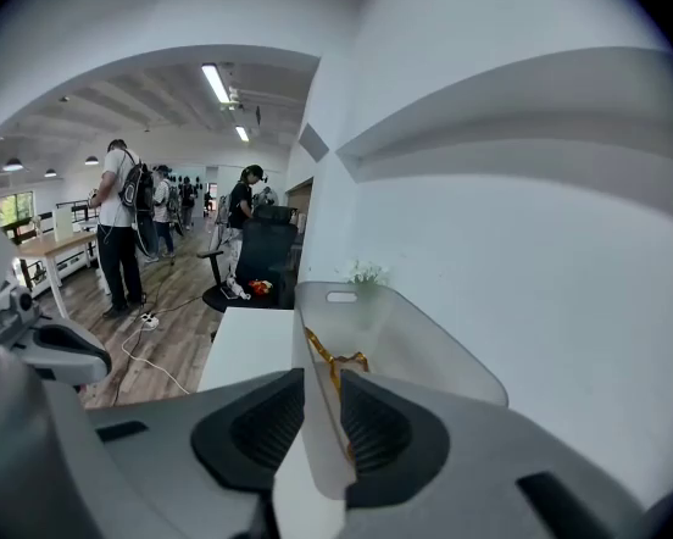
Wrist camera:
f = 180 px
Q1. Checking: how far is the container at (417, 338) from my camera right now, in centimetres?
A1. 36

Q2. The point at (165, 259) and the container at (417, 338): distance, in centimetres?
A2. 379

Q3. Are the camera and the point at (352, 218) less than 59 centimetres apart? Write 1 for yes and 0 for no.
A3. 0

